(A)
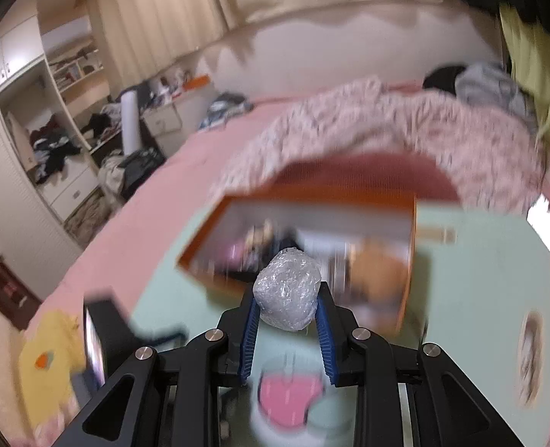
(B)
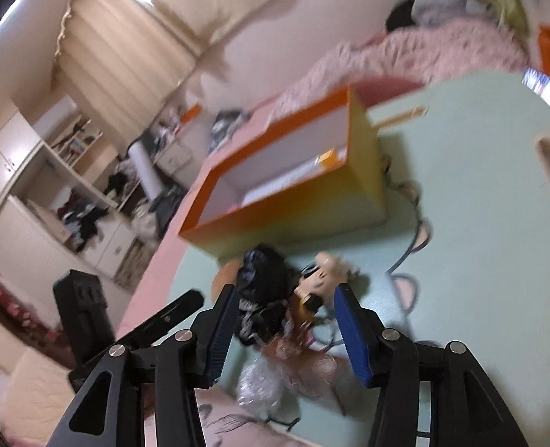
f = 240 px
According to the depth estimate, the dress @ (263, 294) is 182 mm from the camera.
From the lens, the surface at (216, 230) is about 256 mm away.
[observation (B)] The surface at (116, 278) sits 1696 mm from the camera.
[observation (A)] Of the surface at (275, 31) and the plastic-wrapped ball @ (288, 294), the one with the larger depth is the surface at (275, 31).
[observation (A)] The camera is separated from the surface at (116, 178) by 1468 mm.
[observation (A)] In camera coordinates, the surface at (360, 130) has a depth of 505 mm.
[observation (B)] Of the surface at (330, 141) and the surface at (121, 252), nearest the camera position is the surface at (330, 141).
